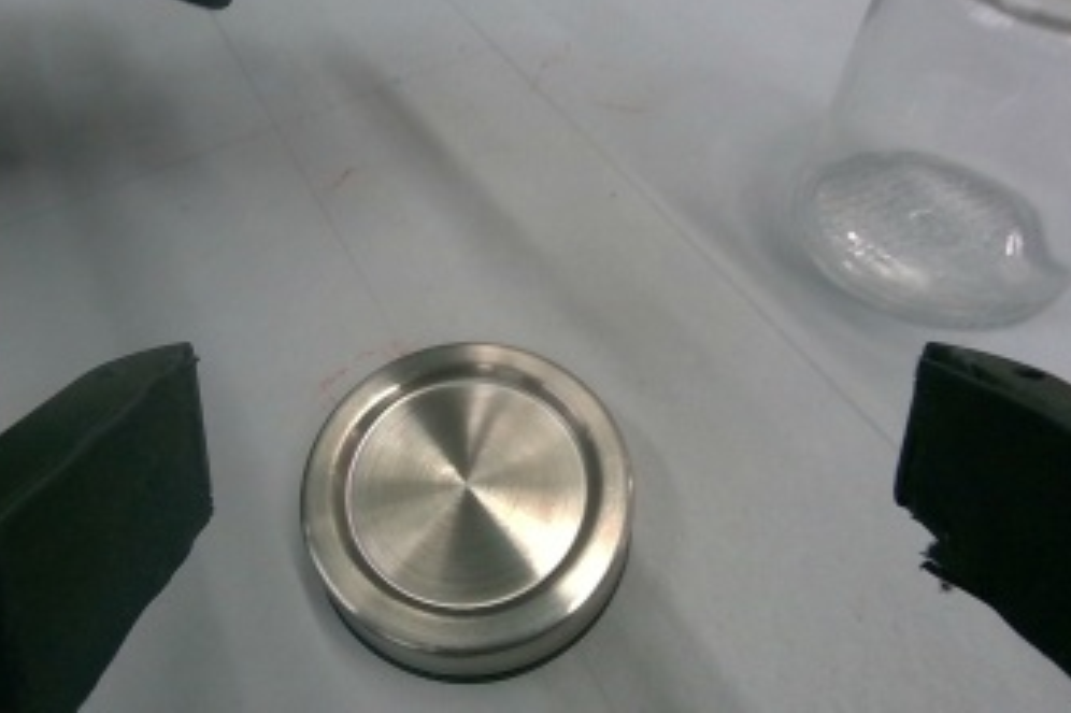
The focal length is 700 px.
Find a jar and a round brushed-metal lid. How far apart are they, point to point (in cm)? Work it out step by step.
Jar: at (988, 166), depth: about 16.2 cm
Round brushed-metal lid: at (466, 485), depth: about 15.1 cm
Offset in the image plane: about 14.1 cm
Depth offset = 16.2 - 15.1 = 1.1 cm
Distance = sqrt(offset in the image plane^2 + depth offset^2) = sqrt(14.1^2 + 1.1^2) = 14.1 cm
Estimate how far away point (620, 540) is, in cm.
14.1
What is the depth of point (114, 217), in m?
0.232
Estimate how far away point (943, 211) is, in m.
0.174
